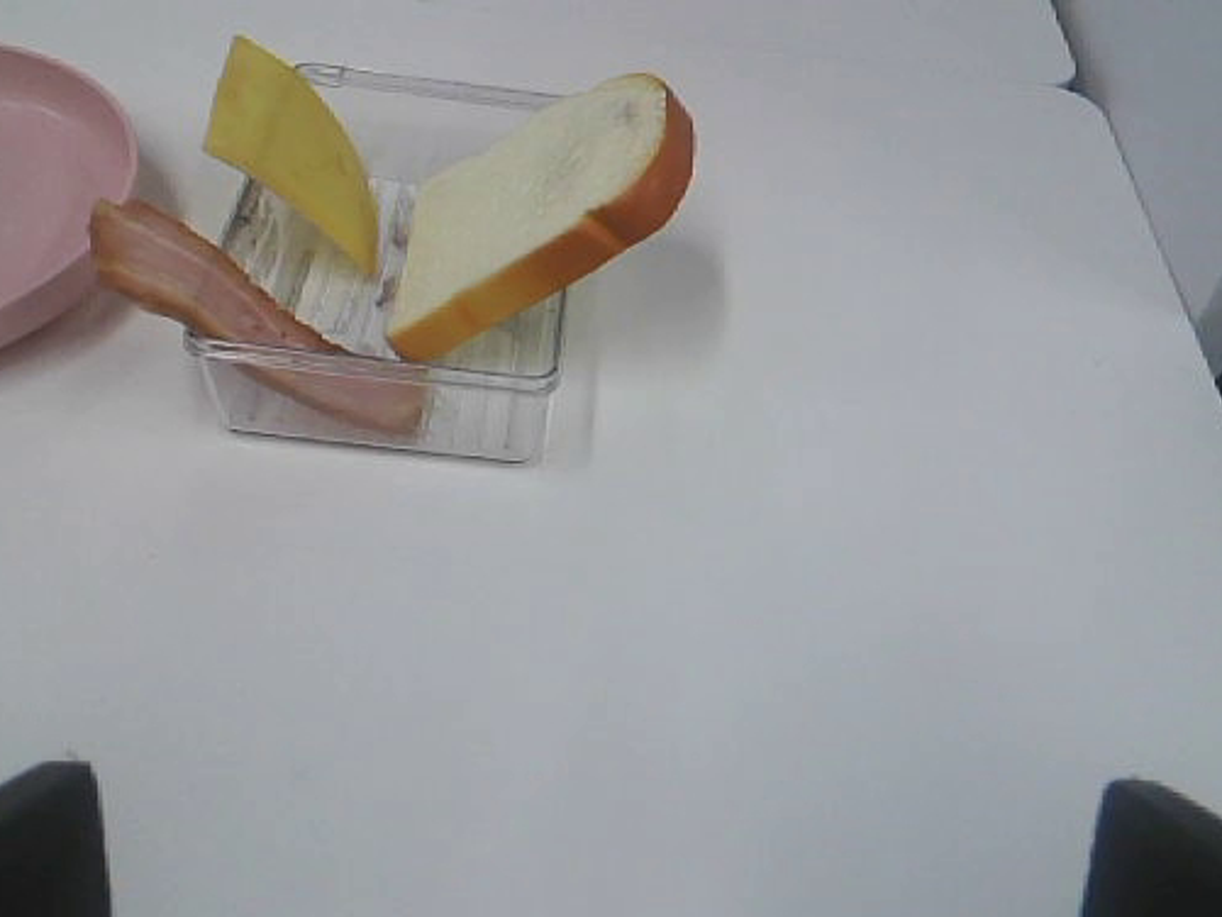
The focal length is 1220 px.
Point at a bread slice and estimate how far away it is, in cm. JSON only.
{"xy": [540, 208], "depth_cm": 45.1}
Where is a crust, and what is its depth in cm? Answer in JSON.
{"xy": [652, 196], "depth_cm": 42.7}
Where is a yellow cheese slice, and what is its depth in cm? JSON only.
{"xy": [274, 128], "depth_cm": 49.1}
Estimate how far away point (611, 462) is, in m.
0.47
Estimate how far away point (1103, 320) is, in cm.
54.0
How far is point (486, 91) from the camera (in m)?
0.54
